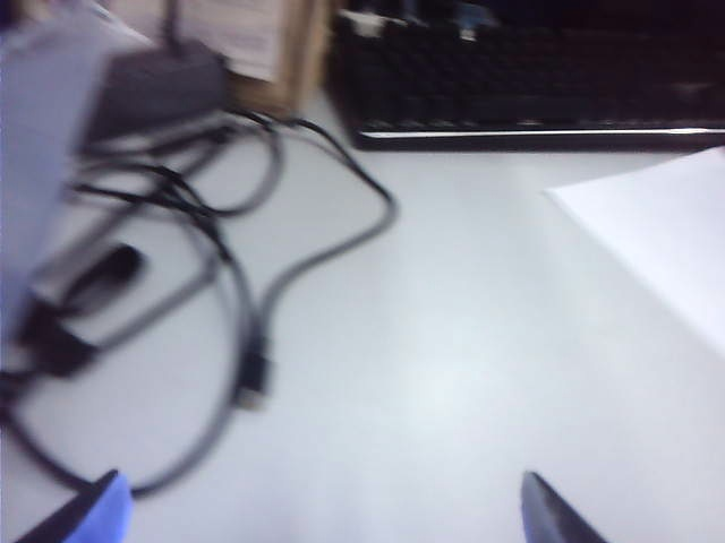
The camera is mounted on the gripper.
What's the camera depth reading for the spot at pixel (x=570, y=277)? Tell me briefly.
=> It's about 30.0 cm away.
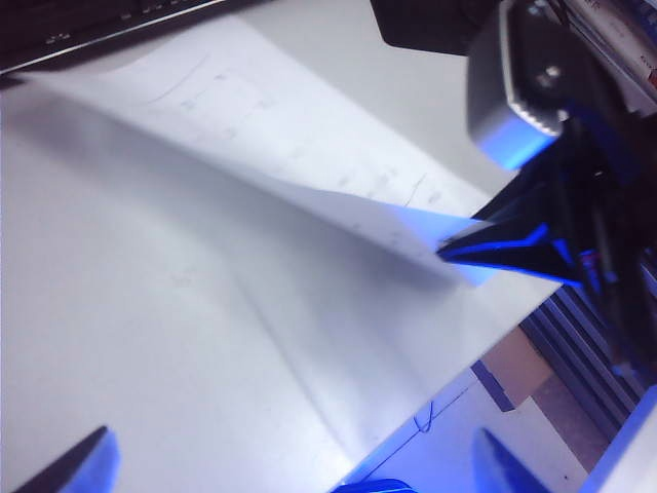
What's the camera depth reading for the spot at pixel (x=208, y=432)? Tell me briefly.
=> It's about 25.1 cm away.
